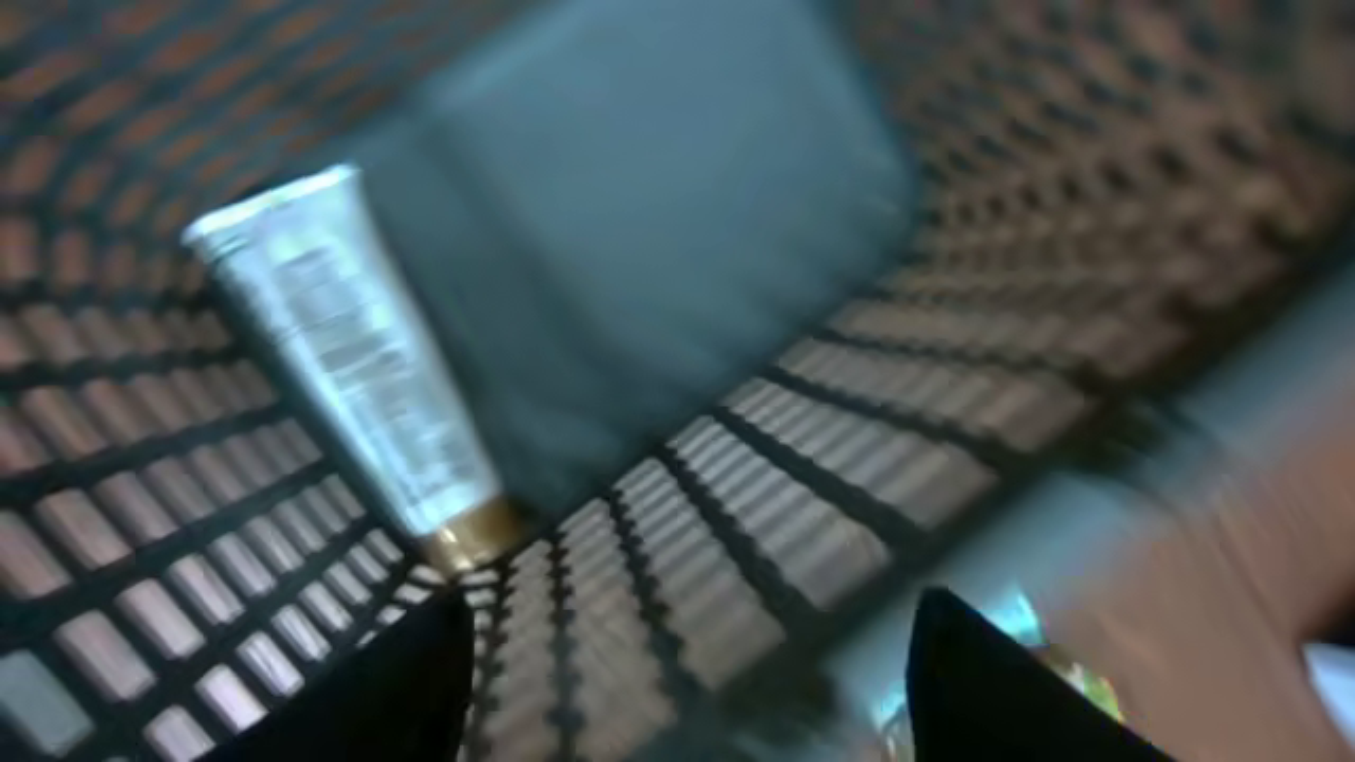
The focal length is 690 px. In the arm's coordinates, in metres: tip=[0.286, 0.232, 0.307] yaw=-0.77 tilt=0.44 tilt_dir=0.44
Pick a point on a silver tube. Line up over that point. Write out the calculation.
Silver tube: at (348, 348)
Where the gripper would land: (591, 421)
Error right in the image ≈ -0.116 m
Error up in the image ≈ 0.038 m
Image right, in the arm's axes = (cos(yaw), sin(yaw)) = (cos(-0.77), sin(-0.77)) = (0.718, -0.696)
Image up, in the arm's axes = (-sin(yaw), cos(yaw)) = (0.696, 0.718)
Move = error right * image right + error up * image up = -0.116 * (0.718, -0.696) + 0.038 * (0.696, 0.718) = (-0.057, 0.108) m
Target = tip + move = (0.286, 0.232) + (-0.057, 0.108) = (0.229, 0.340) m
Length of the move = sqrt((-0.057)^2 + 0.108^2) = 0.122 m
Lined up already (within 0.02 m)? 0.122 >= 0.02, so no
